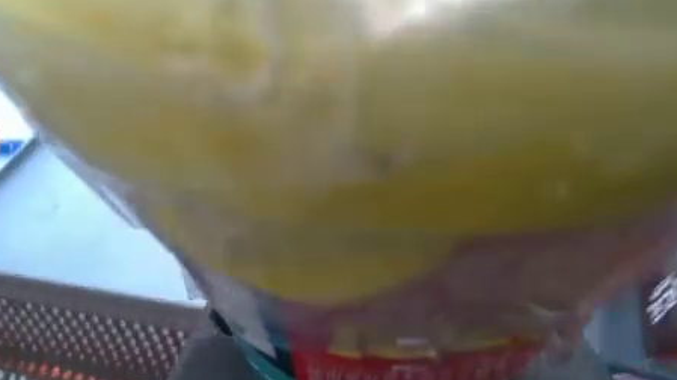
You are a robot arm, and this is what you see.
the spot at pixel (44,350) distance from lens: 34.7 centimetres.
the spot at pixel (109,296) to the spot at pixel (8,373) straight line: 12.7 centimetres.
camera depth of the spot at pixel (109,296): 31.2 centimetres.
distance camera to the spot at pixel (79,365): 34.8 centimetres.
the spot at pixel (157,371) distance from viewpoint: 33.7 centimetres.
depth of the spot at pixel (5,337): 34.6 centimetres.
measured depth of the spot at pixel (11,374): 35.3 centimetres.
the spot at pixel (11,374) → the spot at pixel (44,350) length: 3.7 centimetres.
